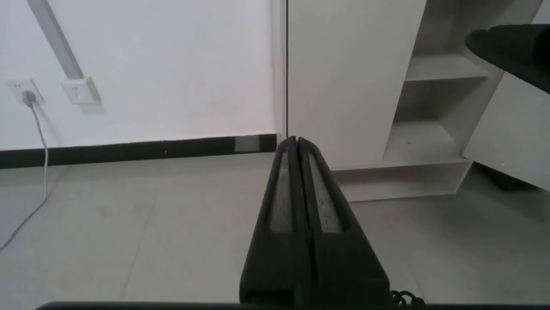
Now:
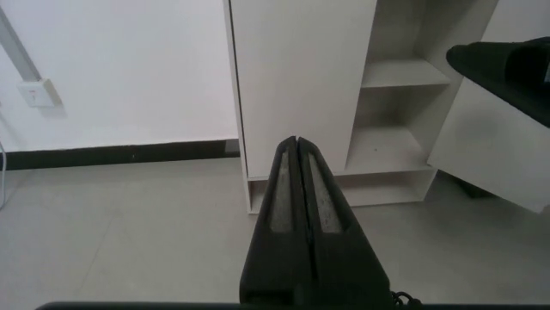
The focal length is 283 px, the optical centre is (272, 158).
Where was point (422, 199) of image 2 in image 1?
[454, 192]
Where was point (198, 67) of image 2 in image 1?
[234, 64]
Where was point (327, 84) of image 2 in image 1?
[372, 78]
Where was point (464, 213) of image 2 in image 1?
[497, 206]
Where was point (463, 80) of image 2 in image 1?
[504, 73]
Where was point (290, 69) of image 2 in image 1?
[338, 63]
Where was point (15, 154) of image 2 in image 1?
[55, 150]
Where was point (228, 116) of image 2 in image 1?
[260, 112]
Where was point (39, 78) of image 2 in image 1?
[82, 76]
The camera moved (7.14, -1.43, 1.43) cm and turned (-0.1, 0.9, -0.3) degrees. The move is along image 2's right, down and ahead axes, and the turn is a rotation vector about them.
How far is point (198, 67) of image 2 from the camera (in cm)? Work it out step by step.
Match in image 1: (234, 64)
Lens distortion: small
Without the rotation = (234, 64) rotated by (0.1, -0.9, 0.3) degrees = (230, 63)
Shift in x = 230 - 198 = 32 px
Pixels from centre = 230 - 272 = -42 px
Depth = (focal length × move right - pixels from centre × move ahead) / shift = (283 × 7.14 - (-42) × 1.43) / 32 = (2020.62 - (-60.06)) / 32 = 2080.68 / 32 = 65.0 cm
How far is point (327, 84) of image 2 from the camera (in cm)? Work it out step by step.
Match in image 1: (372, 78)
Lens distortion: small
Without the rotation = (372, 78) rotated by (0.1, -0.9, 0.3) degrees = (367, 78)
Shift in x = 367 - 327 = 40 px
Pixels from centre = 367 - 272 = 95 px
Depth = (focal length × move right - pixels from centre × move ahead) / shift = (283 × 7.14 - 95 × 1.43) / 40 = (2020.62 - 135.85) / 40 = 1884.77 / 40 = 47.1 cm
